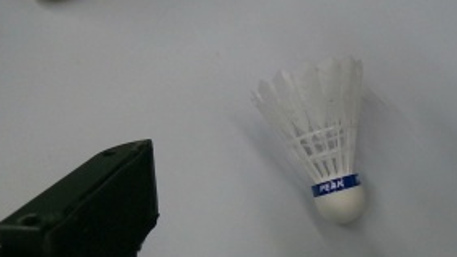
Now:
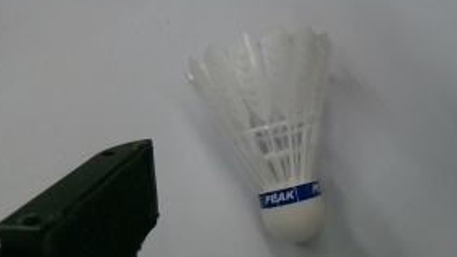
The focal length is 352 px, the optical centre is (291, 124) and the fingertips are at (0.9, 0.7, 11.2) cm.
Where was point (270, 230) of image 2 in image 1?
[322, 214]
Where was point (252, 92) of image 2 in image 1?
[311, 105]
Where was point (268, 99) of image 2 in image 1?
[323, 109]
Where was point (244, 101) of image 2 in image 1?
[304, 111]
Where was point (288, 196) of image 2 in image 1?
[338, 184]
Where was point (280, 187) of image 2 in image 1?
[331, 178]
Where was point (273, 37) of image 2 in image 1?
[326, 64]
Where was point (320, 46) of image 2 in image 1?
[357, 69]
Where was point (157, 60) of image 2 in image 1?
[213, 86]
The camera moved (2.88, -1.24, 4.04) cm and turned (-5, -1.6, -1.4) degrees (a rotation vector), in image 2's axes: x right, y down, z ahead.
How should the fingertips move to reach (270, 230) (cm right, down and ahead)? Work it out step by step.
Same point in image 1: (322, 214)
Lens distortion: small
With the camera's turn undone = (322, 214) rotated by (5, 1.6, 1.4) degrees = (329, 183)
Parallax in x = 329 − 270 = 59 px
Pixels from centre = 329 − 291 = 38 px
Depth = (focal length × move right − pixels from centre × move ahead) ÷ parallax = (352 × 2.88 − 38 × 4.04) ÷ 59 = (1013.76 − 153.52) ÷ 59 = 860.24 ÷ 59 = 14.6 cm
Right of the camera = (x − centre x) × depth ÷ focal length = (270 − 291) × 14.6 ÷ 352 = -0.9 cm
Down from the camera = (y − centre y) × depth ÷ focal length = (230 − 124) × 14.6 ÷ 352 = 4.4 cm
From the fingertips = (right, down, depth) − fingertips = (-0.9, 4.4, 14.6) − (0.9, 0.7, 11.2) = (-1.8, 3.7, 3.4) cm
Between the fingers? no
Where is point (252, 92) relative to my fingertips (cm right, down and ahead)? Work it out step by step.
Same point in image 1: (311, 105)
Lens distortion: small
With the camera's turn undone = (311, 105) rotated by (5, 1.6, 1.4) degrees = (322, 75)
Parallax in x = 322 − 252 = 70 px
Pixels from centre = 322 − 291 = 31 px
Depth = (focal length × move right − pixels from centre × move ahead) ÷ parallax = (352 × 2.88 − 31 × 4.04) ÷ 70 = (1013.76 − 125.24) ÷ 70 = 888.52 ÷ 70 = 12.7 cm
Right of the camera = (x − centre x) × depth ÷ focal length = (252 − 291) × 12.7 ÷ 352 = -1.4 cm
Down from the camera = (y − centre y) × depth ÷ focal length = (92 − 124) × 12.7 ÷ 352 = -1.2 cm
From the fingertips = (right, down, depth) − fingertips = (-1.4, -1.2, 12.7) − (0.9, 0.7, 11.2) = (-2.3, -1.9, 1.5) cm
Between the fingers? no
